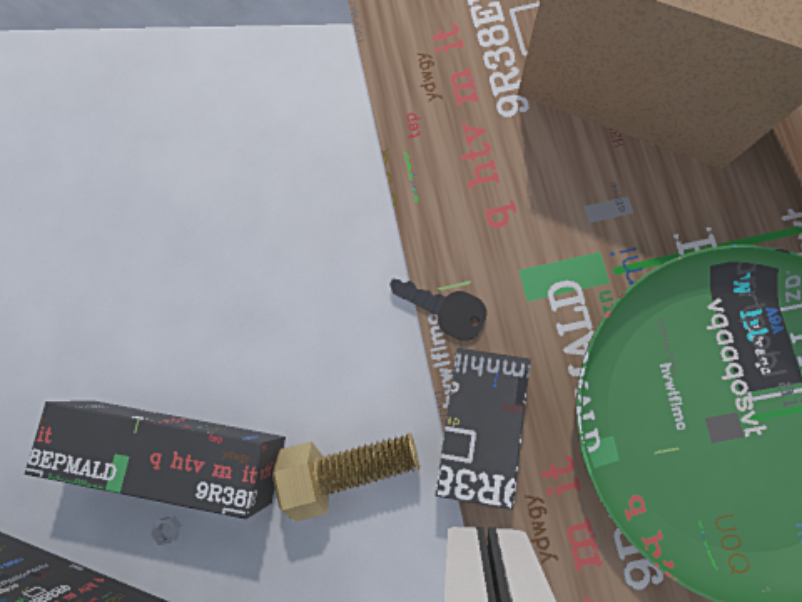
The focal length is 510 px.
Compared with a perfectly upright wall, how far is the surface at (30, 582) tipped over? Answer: 0 deg
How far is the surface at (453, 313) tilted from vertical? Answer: 90 deg
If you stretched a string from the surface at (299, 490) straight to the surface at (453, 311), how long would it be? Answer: 0.095 metres
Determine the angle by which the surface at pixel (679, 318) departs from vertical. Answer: 90 deg
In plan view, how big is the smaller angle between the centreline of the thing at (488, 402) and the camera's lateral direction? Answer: 81 deg
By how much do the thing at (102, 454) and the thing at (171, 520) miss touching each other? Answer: 0.013 metres
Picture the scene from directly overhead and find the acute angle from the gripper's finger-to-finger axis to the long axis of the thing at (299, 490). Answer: 17 deg
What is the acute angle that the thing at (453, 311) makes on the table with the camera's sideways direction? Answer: 27 deg
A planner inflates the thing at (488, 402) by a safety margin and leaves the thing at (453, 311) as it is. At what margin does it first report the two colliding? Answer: 0.005 metres
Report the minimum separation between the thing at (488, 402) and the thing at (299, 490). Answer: 0.007 metres
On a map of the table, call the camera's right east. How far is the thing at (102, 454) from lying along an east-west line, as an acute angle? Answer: 10 deg
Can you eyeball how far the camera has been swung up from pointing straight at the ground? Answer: 11 deg
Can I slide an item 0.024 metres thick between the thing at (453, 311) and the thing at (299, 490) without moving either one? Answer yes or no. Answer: yes
